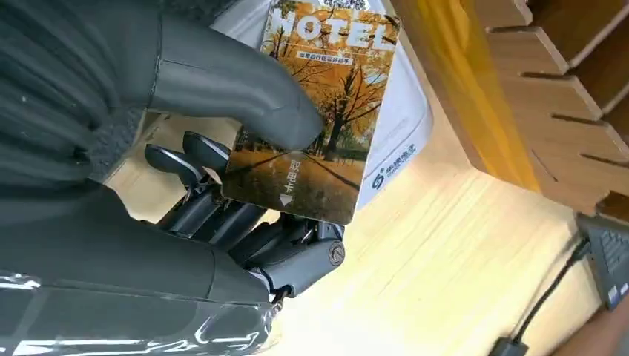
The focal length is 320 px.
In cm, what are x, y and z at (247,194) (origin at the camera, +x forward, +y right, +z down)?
(12.7, -2.7, 0.6)

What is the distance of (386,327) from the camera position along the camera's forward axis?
0.981ft

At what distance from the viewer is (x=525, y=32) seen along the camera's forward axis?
5.39 inches

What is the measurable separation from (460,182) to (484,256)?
0.108 meters

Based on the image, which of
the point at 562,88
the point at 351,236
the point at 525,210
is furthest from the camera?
the point at 525,210

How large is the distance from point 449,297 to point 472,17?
271 mm

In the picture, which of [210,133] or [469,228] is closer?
[210,133]

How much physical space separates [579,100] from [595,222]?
0.339 m

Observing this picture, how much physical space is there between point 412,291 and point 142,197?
0.790 feet

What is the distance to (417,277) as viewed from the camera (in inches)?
11.47

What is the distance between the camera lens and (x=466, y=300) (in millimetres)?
345

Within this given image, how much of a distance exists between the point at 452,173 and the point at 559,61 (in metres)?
0.134

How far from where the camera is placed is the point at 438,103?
233 millimetres

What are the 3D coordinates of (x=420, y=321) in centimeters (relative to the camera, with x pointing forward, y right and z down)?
(32.0, 10.6, 14.2)

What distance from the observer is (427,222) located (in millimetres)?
270

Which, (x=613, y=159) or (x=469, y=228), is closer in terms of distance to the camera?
(x=613, y=159)

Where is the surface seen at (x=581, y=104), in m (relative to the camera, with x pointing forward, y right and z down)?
(0.142, 0.119, -0.034)

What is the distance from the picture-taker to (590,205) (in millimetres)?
190

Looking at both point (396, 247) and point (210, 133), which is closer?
point (210, 133)

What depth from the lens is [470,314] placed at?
1.175 feet

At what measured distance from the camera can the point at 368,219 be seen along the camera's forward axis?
0.788 feet

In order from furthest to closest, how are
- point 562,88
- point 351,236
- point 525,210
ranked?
point 525,210 > point 351,236 > point 562,88

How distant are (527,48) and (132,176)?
198mm
